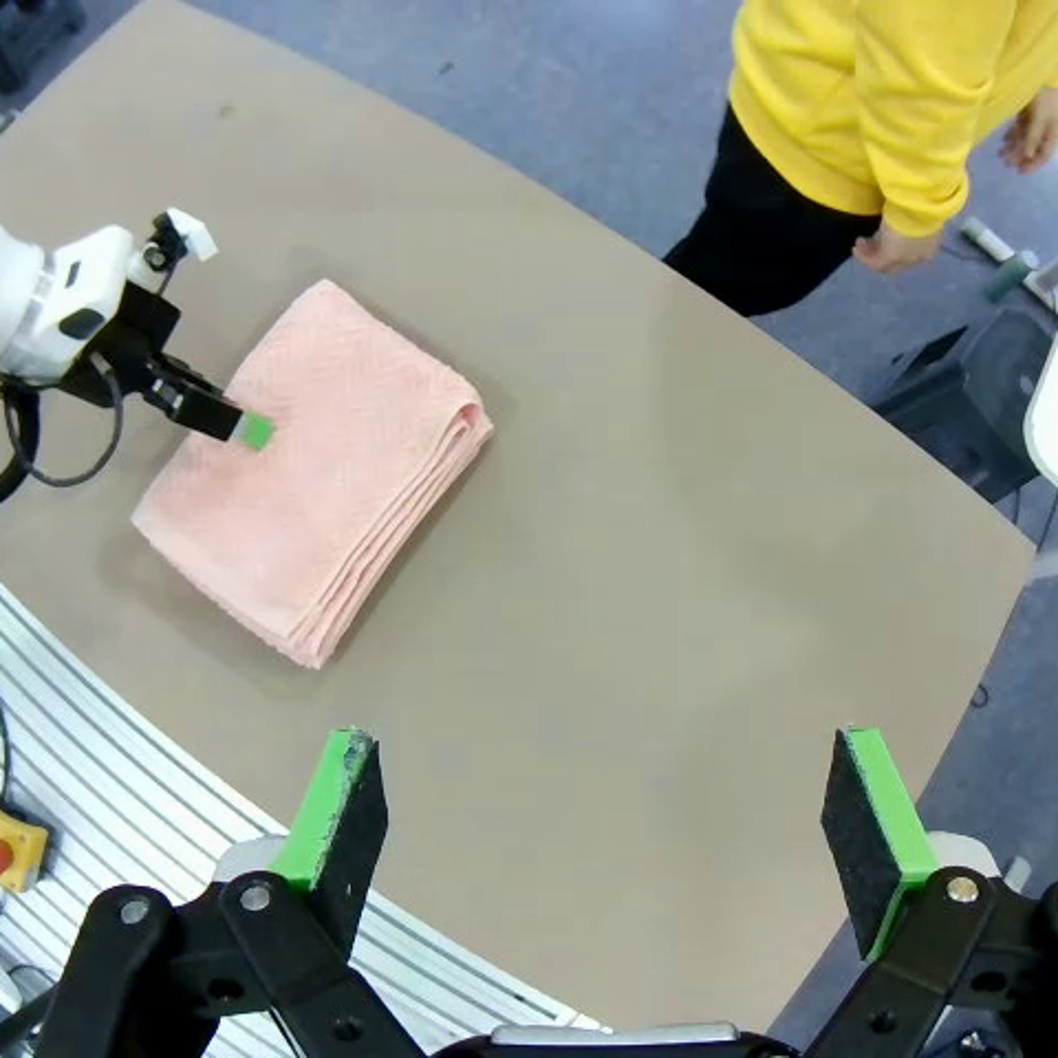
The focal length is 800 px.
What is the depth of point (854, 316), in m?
1.747
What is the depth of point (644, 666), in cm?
65.1
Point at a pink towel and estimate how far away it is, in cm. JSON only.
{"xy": [287, 530], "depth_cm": 57.8}
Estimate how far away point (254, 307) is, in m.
0.660
